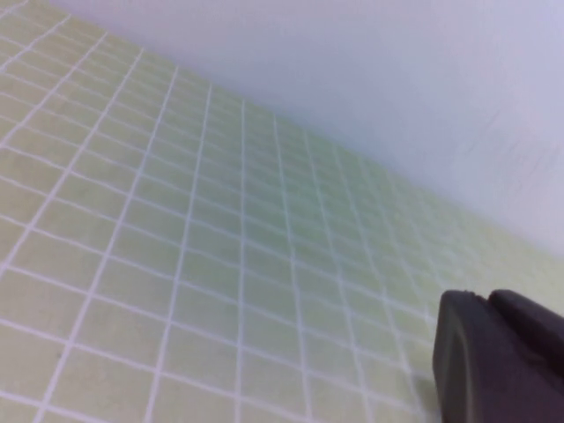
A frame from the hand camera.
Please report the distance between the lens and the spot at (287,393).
Around 32.2 cm
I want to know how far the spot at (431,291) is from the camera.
Around 53.5 cm
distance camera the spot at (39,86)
Around 47.9 cm
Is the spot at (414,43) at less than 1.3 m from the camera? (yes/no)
Yes
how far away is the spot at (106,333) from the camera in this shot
Around 28.9 cm
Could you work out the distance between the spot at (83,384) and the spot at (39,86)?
Around 32.0 cm
